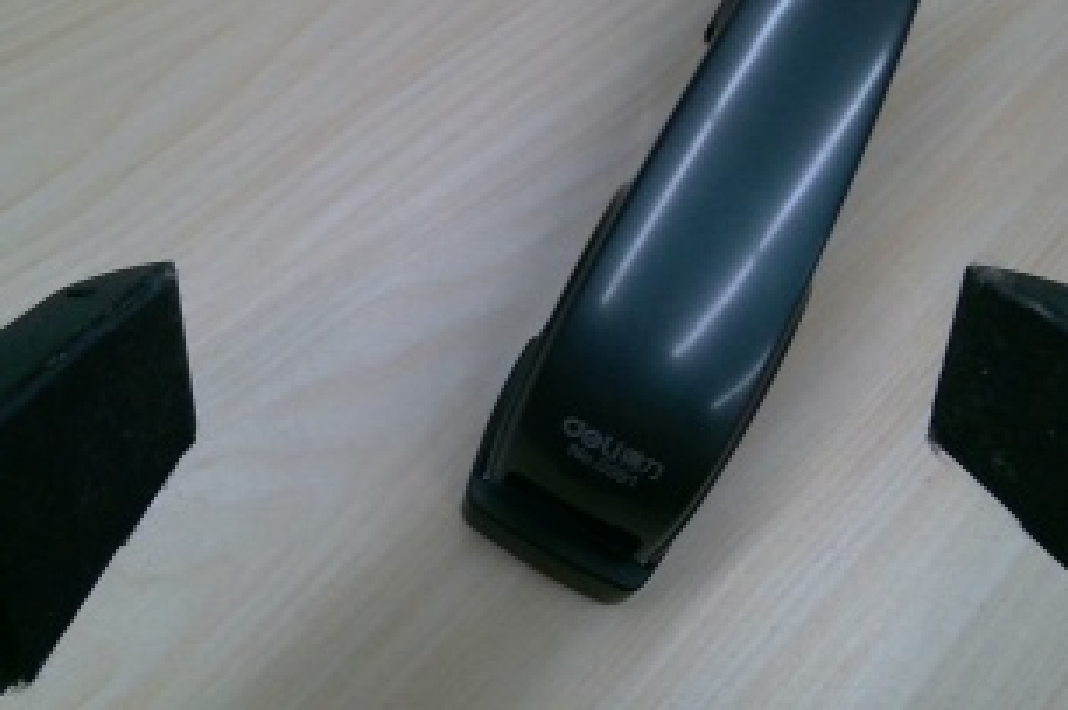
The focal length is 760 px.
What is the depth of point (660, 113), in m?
0.247
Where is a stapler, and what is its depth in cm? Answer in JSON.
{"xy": [642, 372], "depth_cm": 13.9}
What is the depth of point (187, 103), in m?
0.232
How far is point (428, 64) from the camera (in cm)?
24.8
